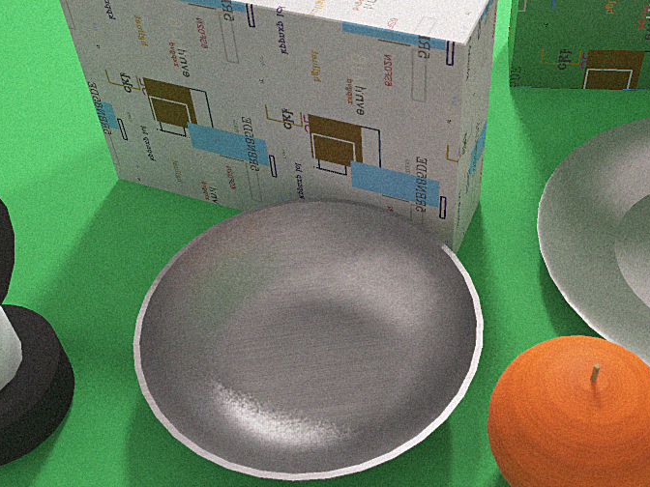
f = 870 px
The direct distance between pixel (41, 275) and the bowl at (308, 339) works out to 16.6 cm.
The photo places pixel (221, 402) at a depth of 43.1 cm.
Relative to the camera, the bowl at (308, 339) sits at a depth of 45.7 cm.
Comparing pixel (41, 275) with pixel (112, 413), the object at greater depth is pixel (41, 275).
The distance from pixel (112, 413) to pixel (185, 166) is 15.6 cm.
The 3D distance between pixel (221, 402) and pixel (639, 225) comes to 25.6 cm.
As far as I can tell, pixel (296, 223) is 48.2 cm from the camera.
The distance from the camera to pixel (639, 225) is 49.5 cm.
